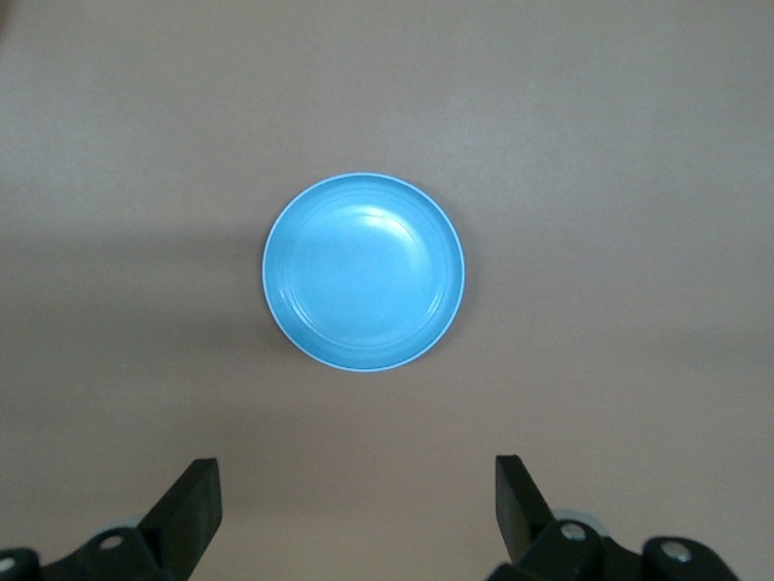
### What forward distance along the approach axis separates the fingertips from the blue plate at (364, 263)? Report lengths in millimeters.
316 millimeters.

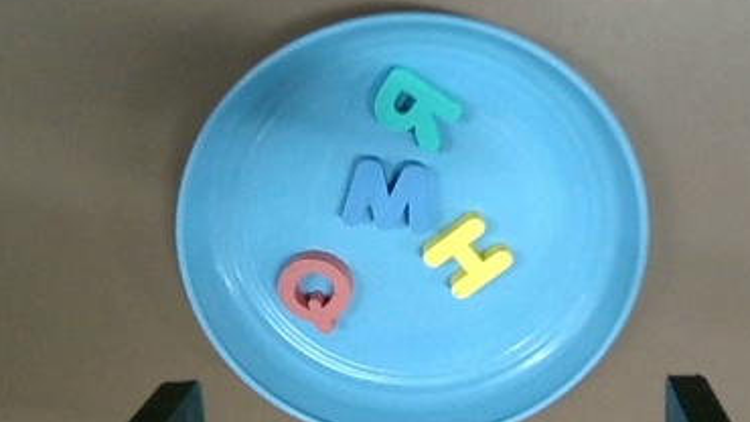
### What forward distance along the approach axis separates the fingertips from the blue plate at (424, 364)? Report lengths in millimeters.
190 millimeters.

